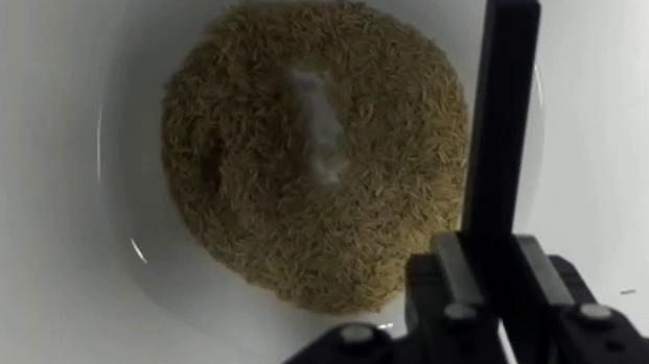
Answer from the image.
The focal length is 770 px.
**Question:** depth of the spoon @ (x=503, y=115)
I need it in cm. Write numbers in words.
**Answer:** Sixteen centimetres.

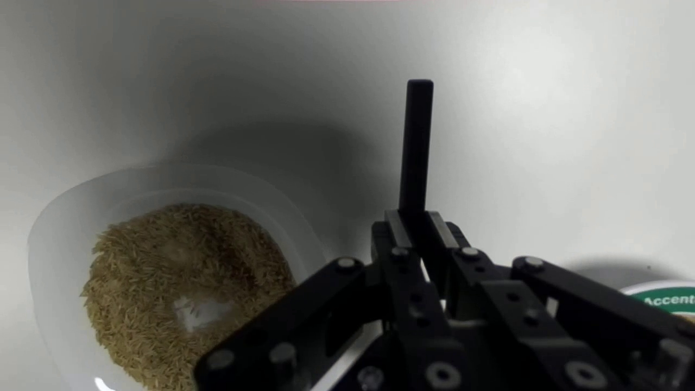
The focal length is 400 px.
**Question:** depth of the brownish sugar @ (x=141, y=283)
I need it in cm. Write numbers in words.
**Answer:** Twenty-nine centimetres.

